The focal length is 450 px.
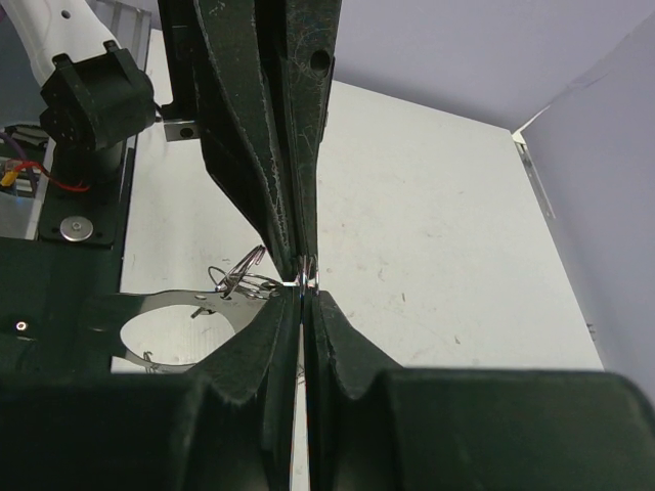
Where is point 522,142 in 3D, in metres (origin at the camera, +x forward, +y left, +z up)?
(0.934, -0.404, 0.213)

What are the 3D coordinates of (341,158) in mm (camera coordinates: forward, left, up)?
(666, -20, 131)

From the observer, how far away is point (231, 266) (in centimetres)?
50.1

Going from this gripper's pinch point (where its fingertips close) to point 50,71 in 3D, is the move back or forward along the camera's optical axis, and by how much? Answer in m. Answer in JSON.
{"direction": "forward", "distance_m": 0.206}

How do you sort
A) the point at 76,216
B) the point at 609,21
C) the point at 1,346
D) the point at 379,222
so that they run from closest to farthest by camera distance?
the point at 1,346, the point at 76,216, the point at 379,222, the point at 609,21

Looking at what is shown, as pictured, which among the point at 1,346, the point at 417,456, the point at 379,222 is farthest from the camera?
the point at 379,222

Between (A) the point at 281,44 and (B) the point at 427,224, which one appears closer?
(A) the point at 281,44

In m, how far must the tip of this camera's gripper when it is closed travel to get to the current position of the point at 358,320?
0.40

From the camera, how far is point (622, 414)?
0.03m

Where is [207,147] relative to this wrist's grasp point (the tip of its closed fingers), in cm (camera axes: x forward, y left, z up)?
(4.7, 4.5, 6.2)

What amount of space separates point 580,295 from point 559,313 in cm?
8.9

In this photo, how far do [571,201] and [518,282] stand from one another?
0.783 ft

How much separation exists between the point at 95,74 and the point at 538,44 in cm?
70.0

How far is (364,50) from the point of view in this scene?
72.8 cm

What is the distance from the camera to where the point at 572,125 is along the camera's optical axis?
843mm

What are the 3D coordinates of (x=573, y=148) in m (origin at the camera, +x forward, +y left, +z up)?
(0.836, -0.456, 0.179)

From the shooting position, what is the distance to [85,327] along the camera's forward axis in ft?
1.32

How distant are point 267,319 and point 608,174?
83.6 cm

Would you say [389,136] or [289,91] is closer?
[289,91]

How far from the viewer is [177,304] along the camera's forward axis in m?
0.45

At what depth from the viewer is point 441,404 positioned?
33 millimetres

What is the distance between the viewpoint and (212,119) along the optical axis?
17.8 cm

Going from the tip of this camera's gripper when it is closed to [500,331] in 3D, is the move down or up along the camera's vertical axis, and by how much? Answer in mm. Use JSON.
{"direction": "down", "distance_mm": 105}

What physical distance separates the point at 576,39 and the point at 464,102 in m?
0.20

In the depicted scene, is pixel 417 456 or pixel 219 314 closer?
pixel 417 456

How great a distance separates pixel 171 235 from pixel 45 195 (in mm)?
130

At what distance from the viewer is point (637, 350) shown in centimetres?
70.2
